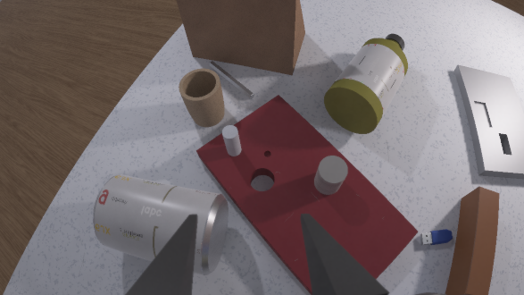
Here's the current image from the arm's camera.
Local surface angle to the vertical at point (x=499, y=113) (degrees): 90
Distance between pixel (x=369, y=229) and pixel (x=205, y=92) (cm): 24
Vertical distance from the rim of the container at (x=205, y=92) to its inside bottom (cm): 5
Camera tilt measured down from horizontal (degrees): 62
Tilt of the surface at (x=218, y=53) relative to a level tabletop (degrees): 90
